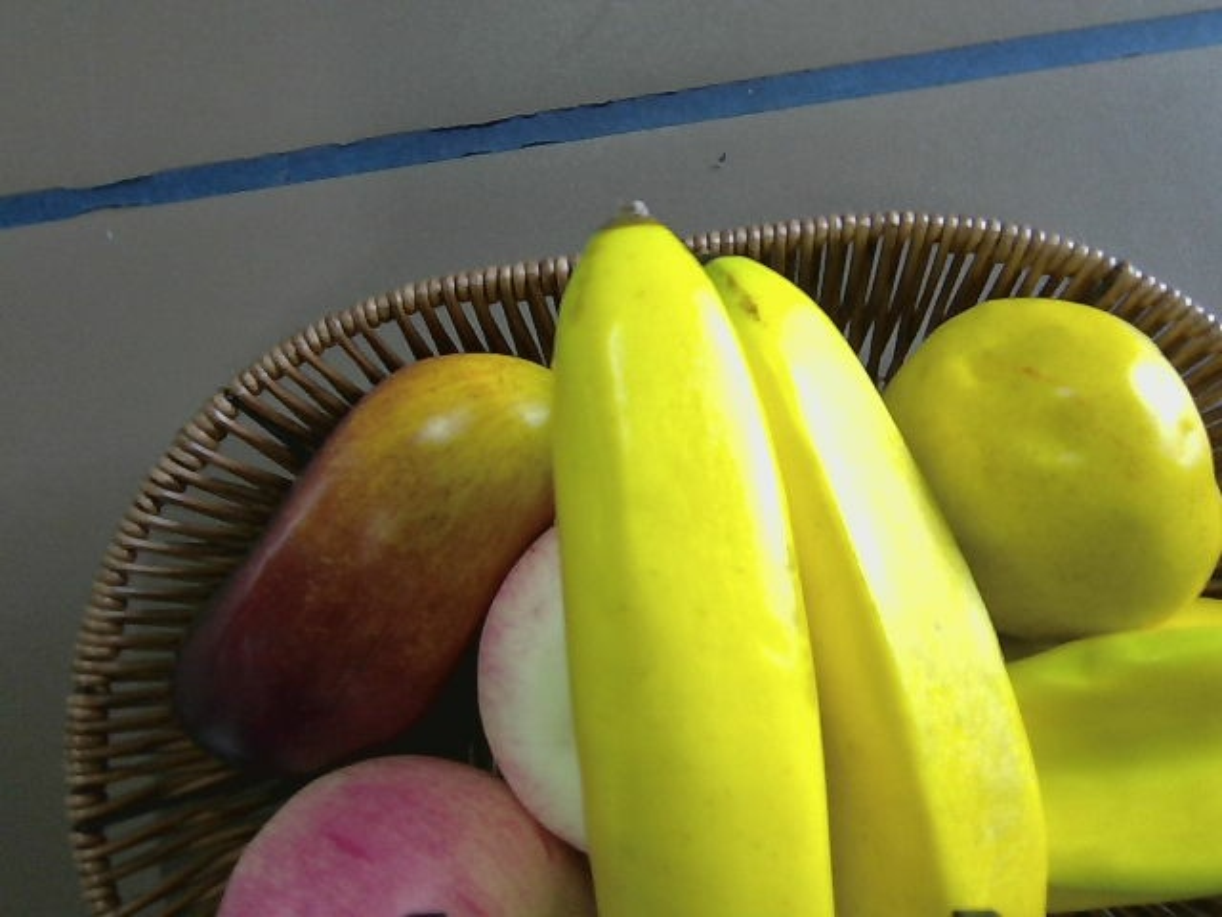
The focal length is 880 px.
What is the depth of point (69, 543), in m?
0.26
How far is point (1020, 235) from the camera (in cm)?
20.4
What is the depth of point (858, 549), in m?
0.15
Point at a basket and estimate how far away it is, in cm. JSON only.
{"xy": [163, 816], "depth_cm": 22.7}
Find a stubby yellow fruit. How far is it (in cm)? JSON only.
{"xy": [1054, 430], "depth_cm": 16.7}
